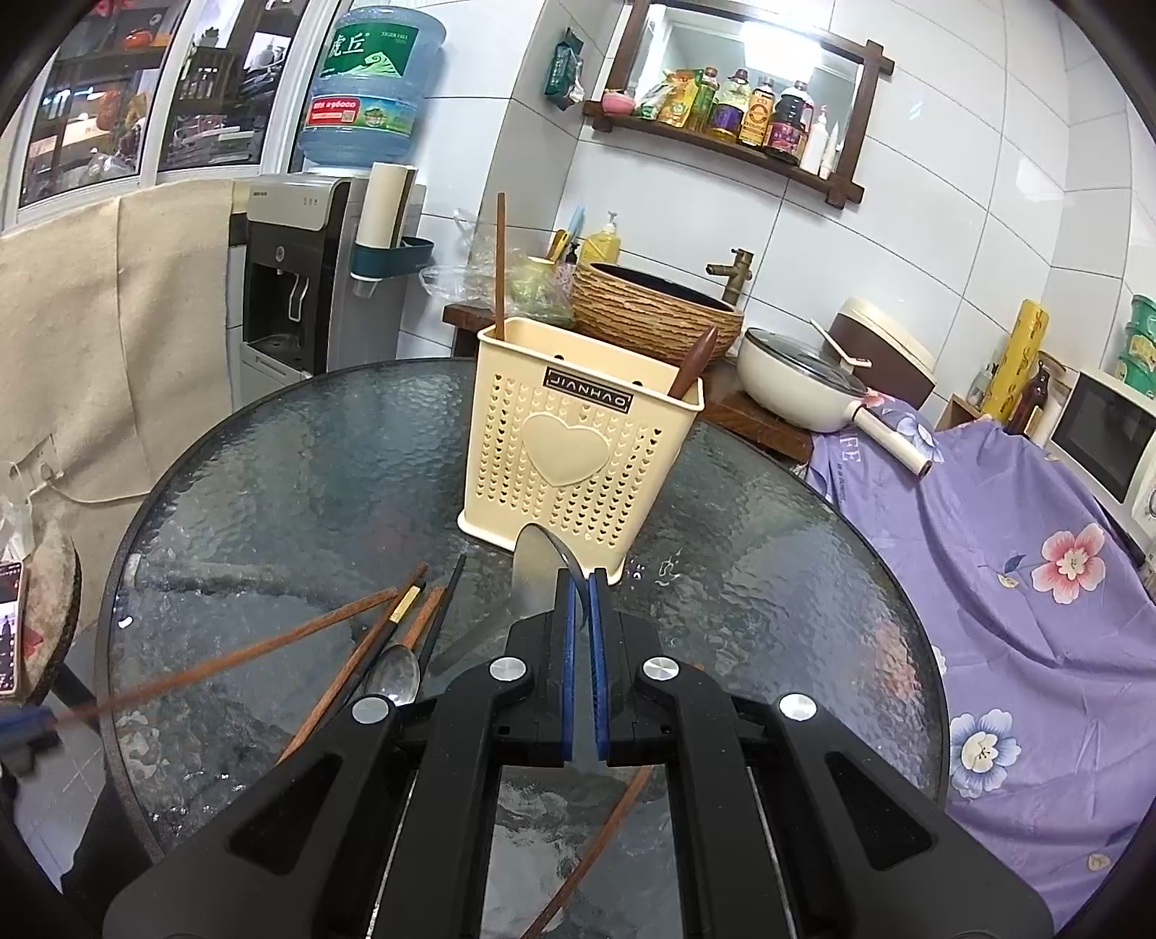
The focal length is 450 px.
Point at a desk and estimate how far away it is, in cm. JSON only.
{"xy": [289, 469], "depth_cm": 33.6}
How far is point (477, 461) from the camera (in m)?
0.308
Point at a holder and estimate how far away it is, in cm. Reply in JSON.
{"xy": [585, 448], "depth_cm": 27.7}
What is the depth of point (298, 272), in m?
0.709
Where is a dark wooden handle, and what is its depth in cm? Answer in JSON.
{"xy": [695, 361], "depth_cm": 29.1}
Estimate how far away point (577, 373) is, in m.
0.255
